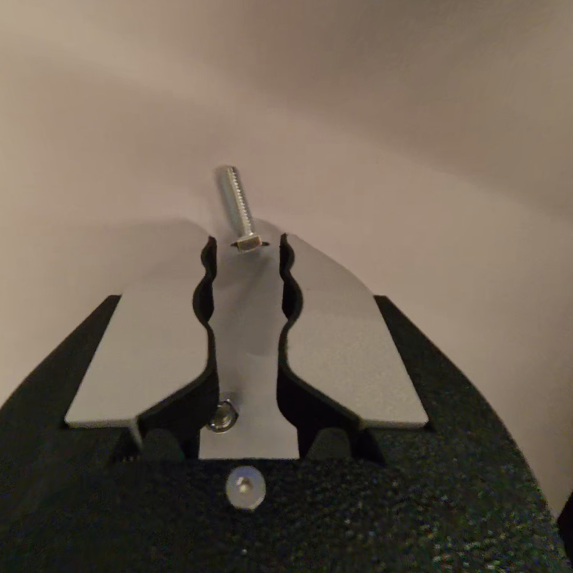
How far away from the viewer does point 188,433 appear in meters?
0.074

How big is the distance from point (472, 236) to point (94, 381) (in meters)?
0.167

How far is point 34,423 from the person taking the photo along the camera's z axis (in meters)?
0.058

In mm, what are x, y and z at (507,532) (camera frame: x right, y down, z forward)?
(32, 37, 56)

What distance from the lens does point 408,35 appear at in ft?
0.464

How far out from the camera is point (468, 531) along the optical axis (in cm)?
5.2

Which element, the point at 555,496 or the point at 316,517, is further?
the point at 555,496

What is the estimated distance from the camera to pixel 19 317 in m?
0.137

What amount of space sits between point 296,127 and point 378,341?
103 mm

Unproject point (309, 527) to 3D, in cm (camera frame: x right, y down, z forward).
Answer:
(0.2, 3.4, 4.9)

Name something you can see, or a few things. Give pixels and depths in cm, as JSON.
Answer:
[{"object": "smooth white table", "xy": [30, 90], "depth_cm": 12.0}]

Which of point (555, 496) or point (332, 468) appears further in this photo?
point (555, 496)

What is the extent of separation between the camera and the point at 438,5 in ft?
0.462

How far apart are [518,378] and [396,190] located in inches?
4.52

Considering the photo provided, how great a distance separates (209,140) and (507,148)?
0.136 metres

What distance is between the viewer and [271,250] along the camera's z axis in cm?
15.0

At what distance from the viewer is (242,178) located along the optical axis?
142 mm
